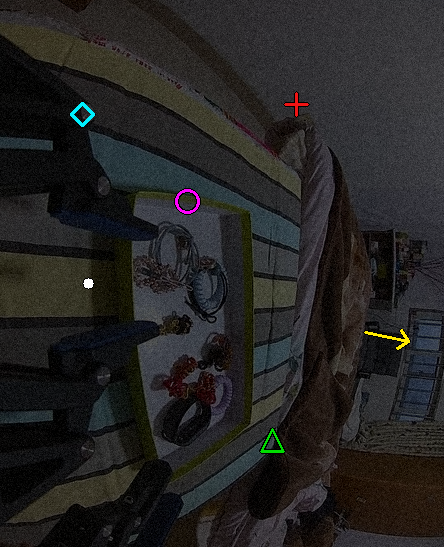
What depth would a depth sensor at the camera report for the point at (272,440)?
About 17.4 in.
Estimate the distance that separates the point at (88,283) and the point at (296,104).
About 55.8 in.
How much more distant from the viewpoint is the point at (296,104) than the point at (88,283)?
About 36.9 in.
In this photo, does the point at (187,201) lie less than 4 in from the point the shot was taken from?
No.
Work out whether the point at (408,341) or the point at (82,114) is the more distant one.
The point at (408,341).
